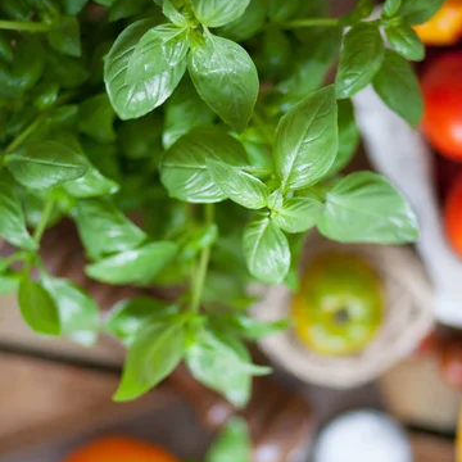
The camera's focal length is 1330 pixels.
Verify: width of the green tomato near (338,304) > 0.95 in? Yes or no? Yes
What's the depth of the green tomato near (338,304) in this frame? Reply in plain English. 27 in from the camera.
